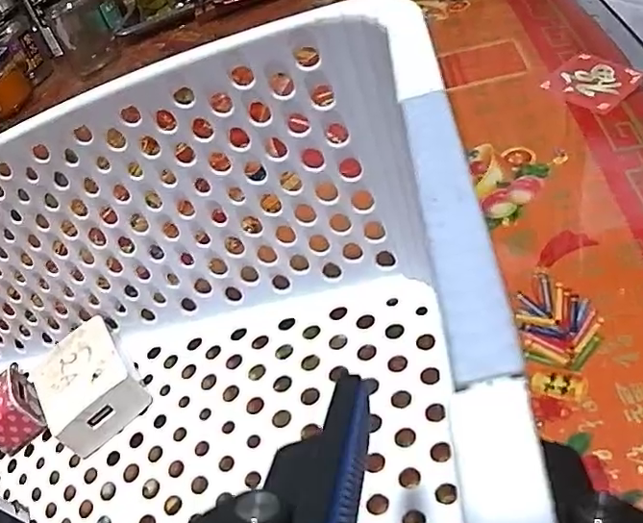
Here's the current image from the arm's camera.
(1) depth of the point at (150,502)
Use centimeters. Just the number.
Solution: 21.4
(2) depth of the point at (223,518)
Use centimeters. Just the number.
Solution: 8.2
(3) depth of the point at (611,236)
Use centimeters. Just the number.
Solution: 23.8
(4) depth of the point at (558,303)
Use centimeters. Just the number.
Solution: 22.6
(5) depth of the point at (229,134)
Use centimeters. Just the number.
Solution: 20.9
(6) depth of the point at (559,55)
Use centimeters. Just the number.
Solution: 34.6
